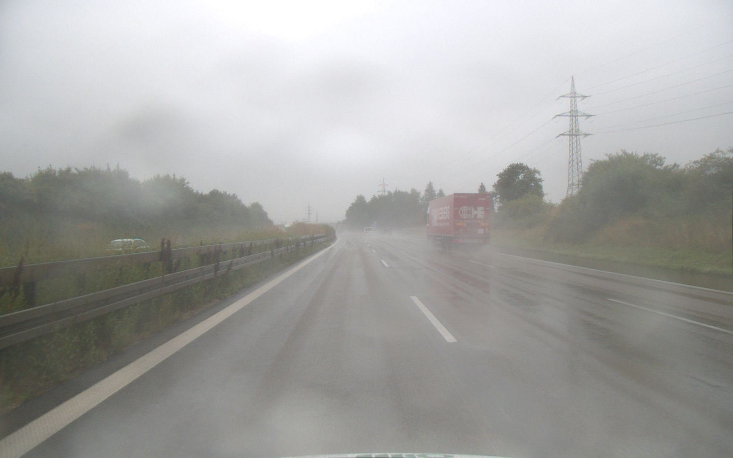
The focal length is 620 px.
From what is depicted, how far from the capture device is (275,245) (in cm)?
2615

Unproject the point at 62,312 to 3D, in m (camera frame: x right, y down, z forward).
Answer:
(-3.50, 0.94, 6.95)

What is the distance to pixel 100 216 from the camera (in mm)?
70877

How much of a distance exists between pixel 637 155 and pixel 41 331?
49.2 metres

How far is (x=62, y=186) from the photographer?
6895 centimetres

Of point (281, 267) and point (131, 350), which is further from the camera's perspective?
point (281, 267)

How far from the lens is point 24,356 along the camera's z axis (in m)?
6.57

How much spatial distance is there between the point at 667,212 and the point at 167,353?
118 ft

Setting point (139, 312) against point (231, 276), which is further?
point (231, 276)

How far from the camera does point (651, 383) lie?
20.6ft

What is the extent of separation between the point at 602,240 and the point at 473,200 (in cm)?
913

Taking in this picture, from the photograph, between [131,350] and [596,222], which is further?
[596,222]

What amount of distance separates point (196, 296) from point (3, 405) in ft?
22.5

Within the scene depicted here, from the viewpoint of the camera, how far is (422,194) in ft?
141

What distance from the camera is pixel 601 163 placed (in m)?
50.0

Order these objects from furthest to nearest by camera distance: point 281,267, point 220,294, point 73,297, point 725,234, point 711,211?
point 711,211 → point 725,234 → point 281,267 → point 220,294 → point 73,297

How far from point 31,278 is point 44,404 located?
5.49ft

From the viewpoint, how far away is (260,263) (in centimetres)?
2143

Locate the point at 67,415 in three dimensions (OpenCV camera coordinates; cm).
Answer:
(-257, 153, 519)

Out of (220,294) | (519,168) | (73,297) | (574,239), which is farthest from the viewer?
(574,239)

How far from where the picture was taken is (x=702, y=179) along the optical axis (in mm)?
36441

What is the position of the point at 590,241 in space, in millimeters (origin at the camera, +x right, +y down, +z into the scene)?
(15548, 1103, 43883)

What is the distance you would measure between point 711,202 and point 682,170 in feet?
14.9
